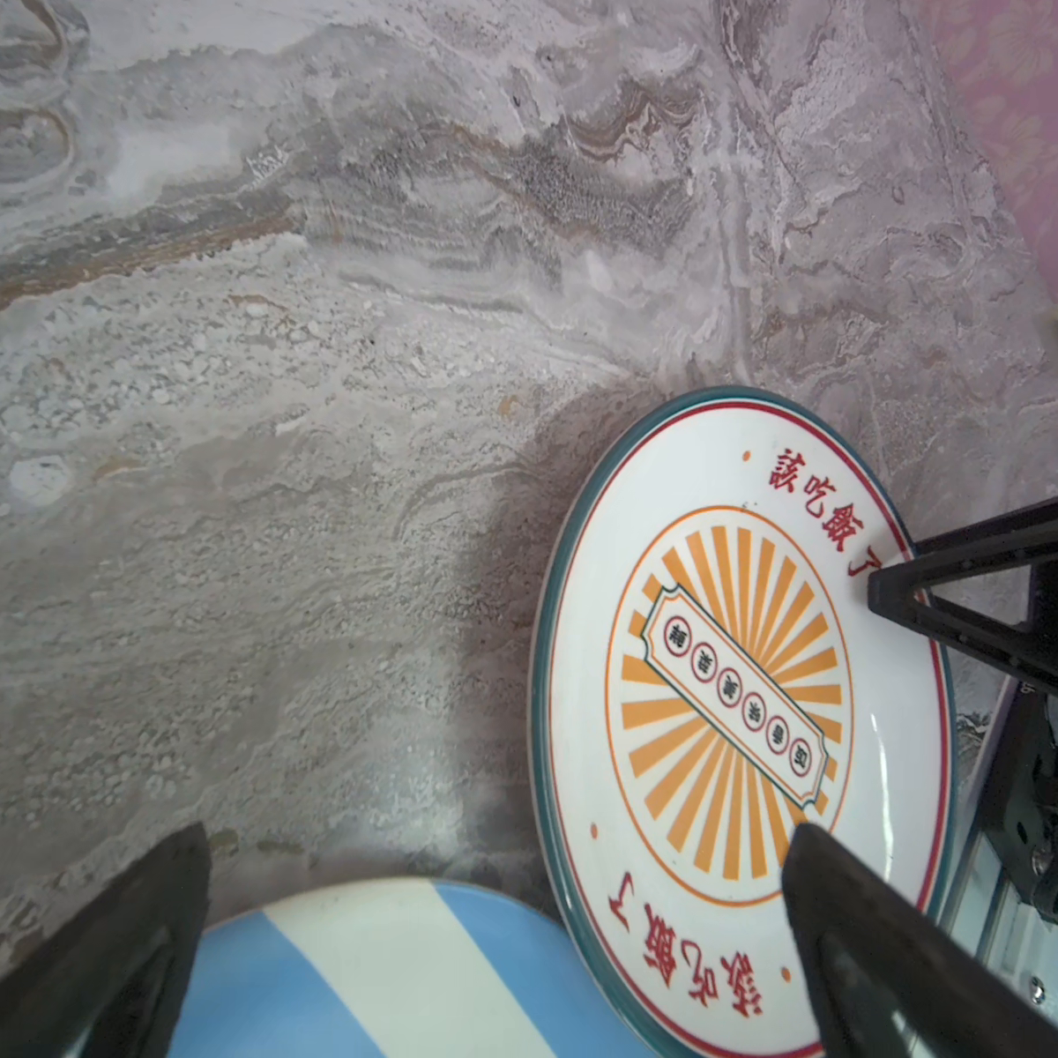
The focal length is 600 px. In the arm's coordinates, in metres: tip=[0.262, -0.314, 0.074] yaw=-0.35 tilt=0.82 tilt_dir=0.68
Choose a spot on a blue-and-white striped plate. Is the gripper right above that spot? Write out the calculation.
Blue-and-white striped plate: at (399, 967)
Spot straight below the gripper: (367, 787)
Offset right in the image ≈ 0.008 m
Offset up in the image ≈ -0.036 m
Image right, in the arm's axes = (cos(yaw), sin(yaw)) = (cos(-0.35), sin(-0.35)) = (0.939, -0.343)
Image up, in the arm's axes = (-sin(yaw), cos(yaw)) = (0.343, 0.939)
Move = offset right * image right + offset up * image up = 0.008 * (0.939, -0.343) + (-0.036) * (0.343, 0.939) = (-0.005, -0.037) m
Goal = tip + move = (0.262, -0.314) + (-0.005, -0.037) = (0.257, -0.351) m
Distance to move = sqrt((-0.005)^2 + (-0.037)^2) = 0.037 m
Lined up (within 0.02 m)? 0.037 >= 0.02, so no
